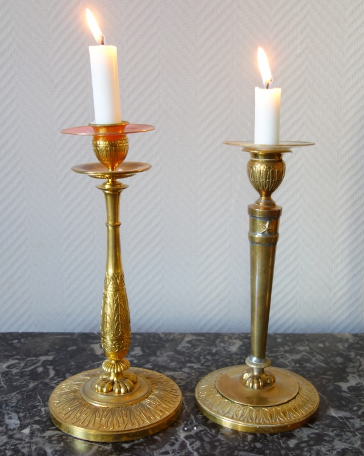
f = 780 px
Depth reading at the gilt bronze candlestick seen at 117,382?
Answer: 26.1 inches.
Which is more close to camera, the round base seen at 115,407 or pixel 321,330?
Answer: The round base seen at 115,407.
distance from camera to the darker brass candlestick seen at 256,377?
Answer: 26.5 inches.
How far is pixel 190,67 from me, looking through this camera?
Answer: 30.2 inches.
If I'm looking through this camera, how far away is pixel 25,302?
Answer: 33.0 inches.
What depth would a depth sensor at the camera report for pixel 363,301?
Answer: 32.5 inches.
